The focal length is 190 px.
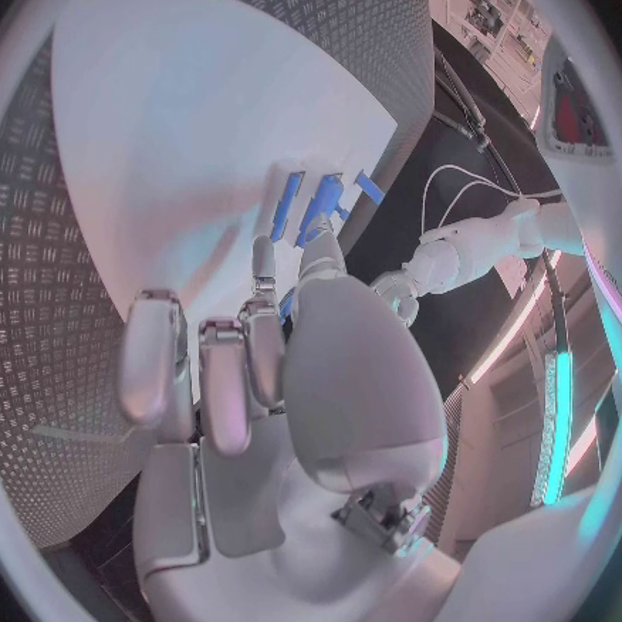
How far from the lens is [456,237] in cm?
33.8

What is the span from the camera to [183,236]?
87mm

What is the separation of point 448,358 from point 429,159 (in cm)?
90.6

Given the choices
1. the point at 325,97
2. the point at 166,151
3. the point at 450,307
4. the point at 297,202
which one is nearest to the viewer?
the point at 166,151

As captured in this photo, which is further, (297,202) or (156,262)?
(297,202)

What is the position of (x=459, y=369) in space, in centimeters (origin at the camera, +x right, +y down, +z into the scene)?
(93.0, 30.4, 98.1)

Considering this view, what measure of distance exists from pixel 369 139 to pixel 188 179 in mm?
224

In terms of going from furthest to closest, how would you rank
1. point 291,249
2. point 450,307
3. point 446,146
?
1. point 450,307
2. point 446,146
3. point 291,249

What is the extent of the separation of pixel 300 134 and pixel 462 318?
47.33 inches

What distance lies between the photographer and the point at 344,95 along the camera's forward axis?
0.364ft

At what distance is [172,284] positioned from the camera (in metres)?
0.100

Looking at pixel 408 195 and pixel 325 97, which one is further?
pixel 408 195

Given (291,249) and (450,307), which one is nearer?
(291,249)

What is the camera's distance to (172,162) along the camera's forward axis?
57 mm

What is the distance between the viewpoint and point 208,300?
147 mm

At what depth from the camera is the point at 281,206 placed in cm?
12.7

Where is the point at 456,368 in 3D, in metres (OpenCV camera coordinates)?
(0.908, 0.295, 0.985)

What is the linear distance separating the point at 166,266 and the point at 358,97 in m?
0.185

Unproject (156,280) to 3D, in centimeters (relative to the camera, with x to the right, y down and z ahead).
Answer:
(-8.8, -1.3, 8.7)

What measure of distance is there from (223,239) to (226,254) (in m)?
0.015

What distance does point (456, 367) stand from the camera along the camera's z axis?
3.225ft

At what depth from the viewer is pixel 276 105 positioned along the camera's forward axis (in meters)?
0.079

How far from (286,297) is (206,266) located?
233 mm
